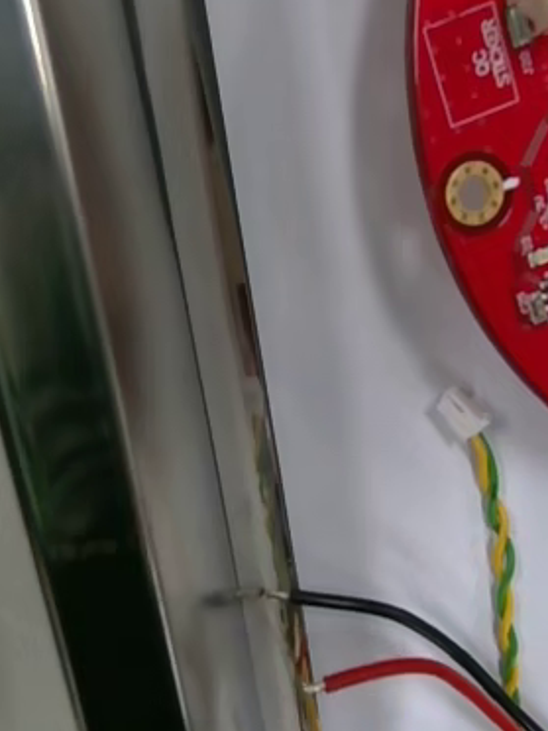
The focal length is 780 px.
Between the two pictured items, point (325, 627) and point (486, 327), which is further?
point (325, 627)

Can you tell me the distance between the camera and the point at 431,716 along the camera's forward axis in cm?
10.8

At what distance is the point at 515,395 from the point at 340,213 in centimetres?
3.2

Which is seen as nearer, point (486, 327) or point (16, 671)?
point (486, 327)

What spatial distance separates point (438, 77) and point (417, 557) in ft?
0.191

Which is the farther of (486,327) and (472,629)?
(472,629)

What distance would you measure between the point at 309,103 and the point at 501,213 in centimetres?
2.6

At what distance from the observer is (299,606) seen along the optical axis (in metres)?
0.104

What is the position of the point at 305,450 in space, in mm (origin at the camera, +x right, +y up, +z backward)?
(4, -11, -100)

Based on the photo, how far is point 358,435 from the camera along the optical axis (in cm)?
10.0

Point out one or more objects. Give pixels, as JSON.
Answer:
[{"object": "shiny rectangular metal tray", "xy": [28, 333]}]

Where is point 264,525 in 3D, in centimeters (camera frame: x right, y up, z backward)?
(-0.1, -2.1, -9.9)

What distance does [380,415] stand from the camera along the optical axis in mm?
99

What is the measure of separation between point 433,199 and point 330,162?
1.8 cm

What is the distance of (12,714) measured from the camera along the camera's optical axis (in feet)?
0.353

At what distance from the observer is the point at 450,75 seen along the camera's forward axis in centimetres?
7.8

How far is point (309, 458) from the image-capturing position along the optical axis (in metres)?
0.100

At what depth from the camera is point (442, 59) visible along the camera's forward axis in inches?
3.06
